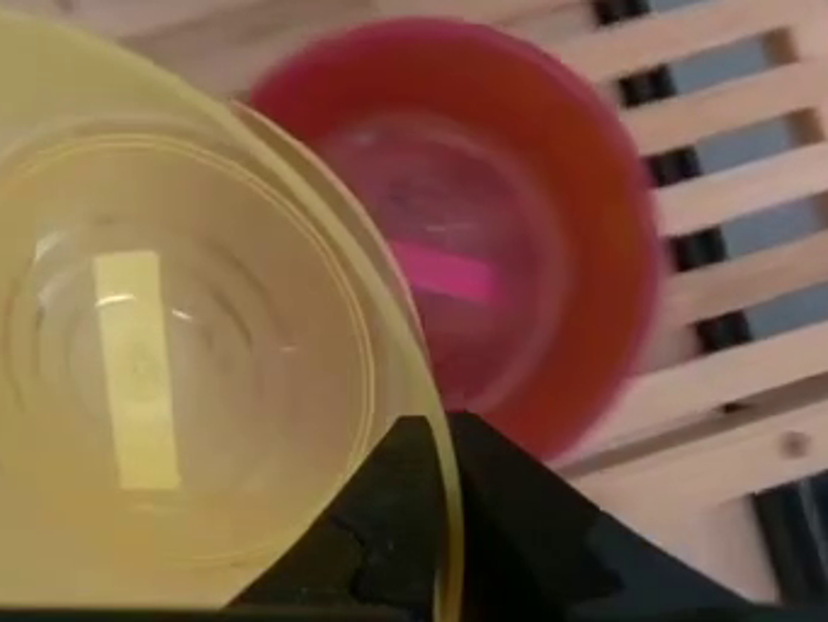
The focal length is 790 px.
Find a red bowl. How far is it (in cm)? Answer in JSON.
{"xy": [506, 210], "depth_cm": 22.9}
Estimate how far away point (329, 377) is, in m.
0.136
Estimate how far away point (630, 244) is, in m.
0.200
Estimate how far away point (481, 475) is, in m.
0.084
